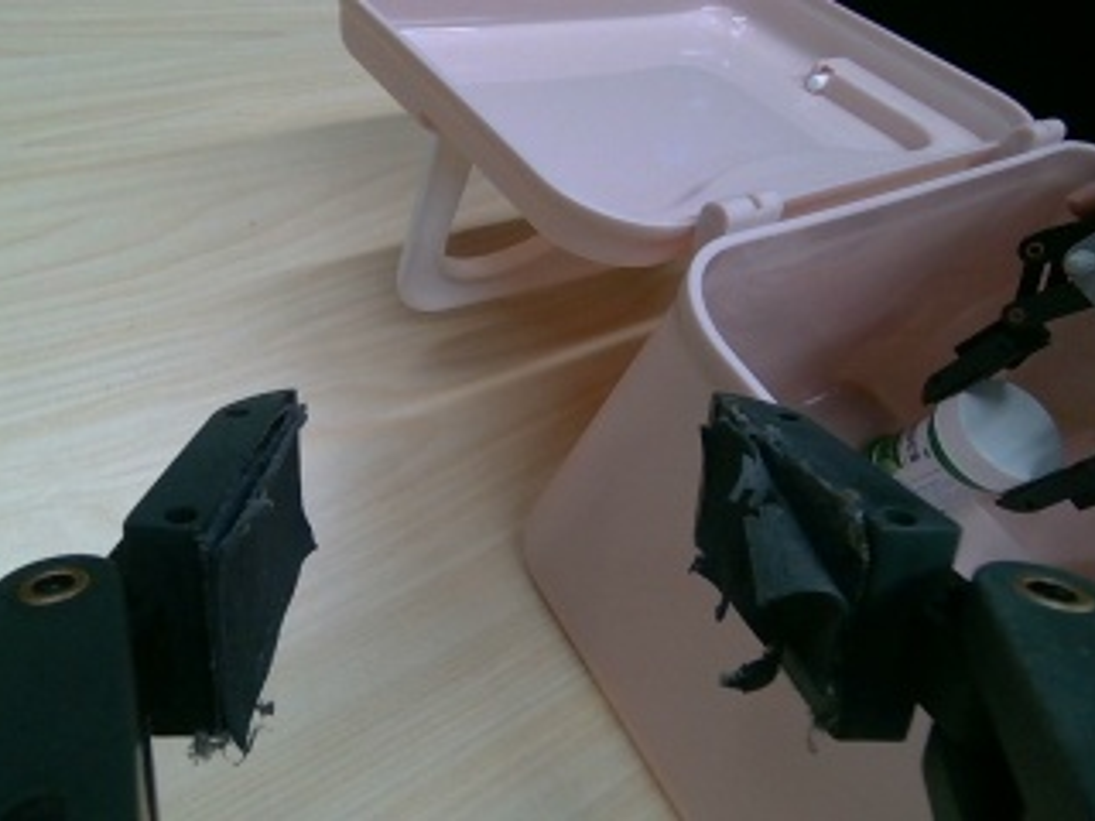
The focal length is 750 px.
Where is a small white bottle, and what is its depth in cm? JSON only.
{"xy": [983, 446], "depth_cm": 25.9}
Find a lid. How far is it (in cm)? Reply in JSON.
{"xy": [634, 111], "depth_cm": 27.2}
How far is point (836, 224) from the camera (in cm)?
18.9
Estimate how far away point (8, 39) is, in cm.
33.9
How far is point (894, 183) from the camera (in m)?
0.223
